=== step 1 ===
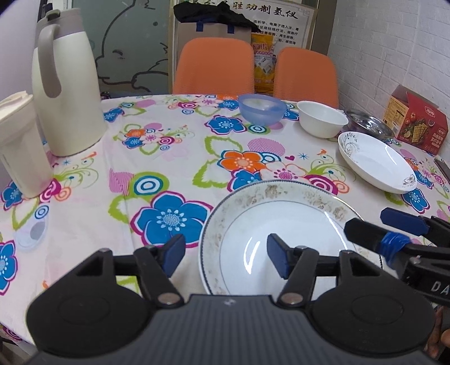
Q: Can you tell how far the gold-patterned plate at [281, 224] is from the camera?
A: 19.9 centimetres.
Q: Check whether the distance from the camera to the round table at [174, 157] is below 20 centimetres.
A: Nope.
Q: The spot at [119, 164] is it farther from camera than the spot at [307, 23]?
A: Nope.
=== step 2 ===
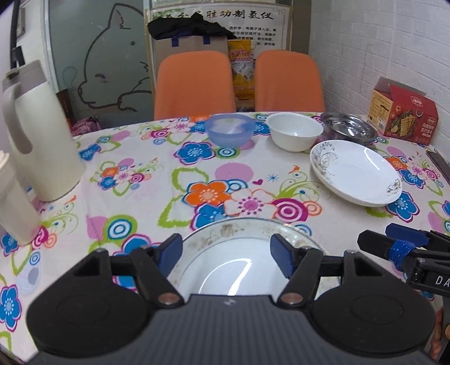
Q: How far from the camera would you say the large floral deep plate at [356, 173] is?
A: 35.0 centimetres.
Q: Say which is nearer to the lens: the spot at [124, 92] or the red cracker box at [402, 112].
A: The red cracker box at [402, 112].
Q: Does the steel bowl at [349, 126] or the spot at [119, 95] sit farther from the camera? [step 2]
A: The spot at [119, 95].
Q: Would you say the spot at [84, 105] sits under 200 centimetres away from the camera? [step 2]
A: Yep.
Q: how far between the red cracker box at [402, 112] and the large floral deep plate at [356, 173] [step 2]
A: 32.3 centimetres.
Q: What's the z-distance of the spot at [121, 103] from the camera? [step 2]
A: 132.8 centimetres.
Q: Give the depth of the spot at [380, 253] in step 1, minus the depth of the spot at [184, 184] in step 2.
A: -22.0 centimetres.
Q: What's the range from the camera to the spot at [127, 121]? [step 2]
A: 142.8 centimetres.
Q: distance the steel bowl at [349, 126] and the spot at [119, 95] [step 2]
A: 149.5 centimetres.
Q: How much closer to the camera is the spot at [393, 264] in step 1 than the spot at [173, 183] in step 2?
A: 23.6 centimetres.
